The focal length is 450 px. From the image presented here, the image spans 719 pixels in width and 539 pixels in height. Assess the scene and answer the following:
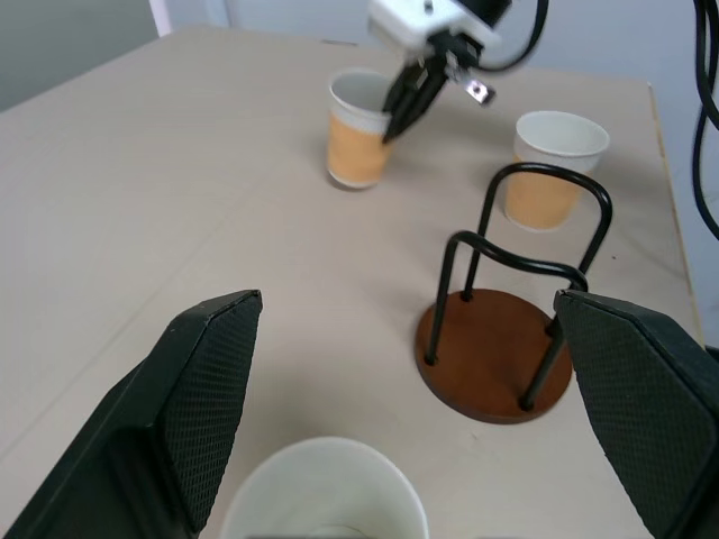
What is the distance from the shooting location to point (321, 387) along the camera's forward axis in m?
0.29

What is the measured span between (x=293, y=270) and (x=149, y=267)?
0.408 feet

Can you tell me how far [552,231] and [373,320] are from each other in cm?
19.5

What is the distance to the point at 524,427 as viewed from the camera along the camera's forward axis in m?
0.27

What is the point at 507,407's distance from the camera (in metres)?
0.27

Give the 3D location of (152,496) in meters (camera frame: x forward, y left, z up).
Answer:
(0.061, 0.029, -0.032)

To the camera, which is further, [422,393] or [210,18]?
[210,18]

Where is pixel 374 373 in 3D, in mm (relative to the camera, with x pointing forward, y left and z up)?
(295, -9, -68)

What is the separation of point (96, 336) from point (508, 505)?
0.30 meters

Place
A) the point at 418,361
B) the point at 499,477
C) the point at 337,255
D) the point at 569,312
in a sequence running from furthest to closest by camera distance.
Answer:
the point at 337,255, the point at 418,361, the point at 499,477, the point at 569,312

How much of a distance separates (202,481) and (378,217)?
0.35m

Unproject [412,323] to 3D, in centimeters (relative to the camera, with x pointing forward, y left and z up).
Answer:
(32.2, -3.8, -3.8)

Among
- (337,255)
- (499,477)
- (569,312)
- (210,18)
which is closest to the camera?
(569,312)

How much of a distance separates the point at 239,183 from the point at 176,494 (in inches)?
16.74

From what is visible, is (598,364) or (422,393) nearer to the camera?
(598,364)

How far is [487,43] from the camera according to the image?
1.023ft

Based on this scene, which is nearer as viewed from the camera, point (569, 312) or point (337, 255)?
point (569, 312)

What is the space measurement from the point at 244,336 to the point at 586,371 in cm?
7.1

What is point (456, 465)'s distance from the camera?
0.829 ft

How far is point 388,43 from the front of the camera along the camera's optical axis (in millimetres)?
315

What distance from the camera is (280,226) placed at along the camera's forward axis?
40.8 centimetres

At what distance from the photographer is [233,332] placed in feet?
0.28

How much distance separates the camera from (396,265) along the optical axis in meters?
0.36
